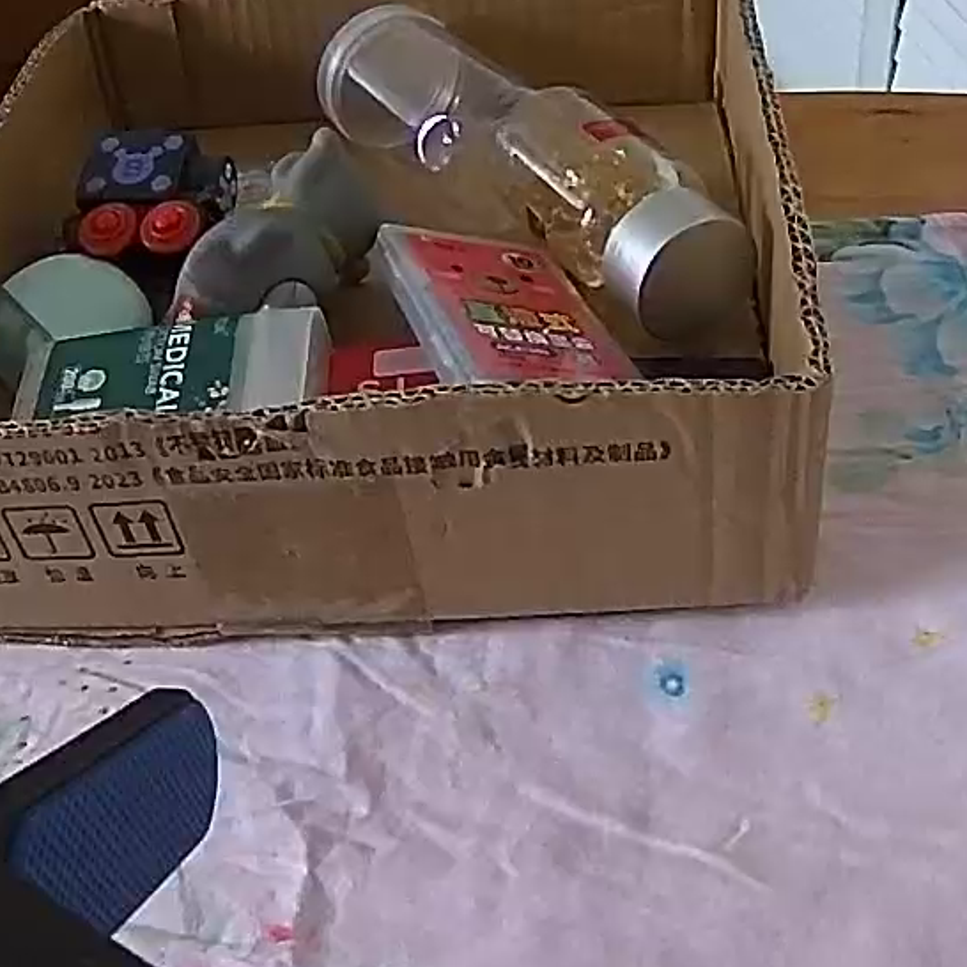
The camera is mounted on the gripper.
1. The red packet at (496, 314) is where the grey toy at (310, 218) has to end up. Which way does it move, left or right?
right
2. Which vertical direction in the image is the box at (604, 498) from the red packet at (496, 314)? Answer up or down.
down
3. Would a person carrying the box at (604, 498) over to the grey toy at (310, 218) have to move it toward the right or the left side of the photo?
left
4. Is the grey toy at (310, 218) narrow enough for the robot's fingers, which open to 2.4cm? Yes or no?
no
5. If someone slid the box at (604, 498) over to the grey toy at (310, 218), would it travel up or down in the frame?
up
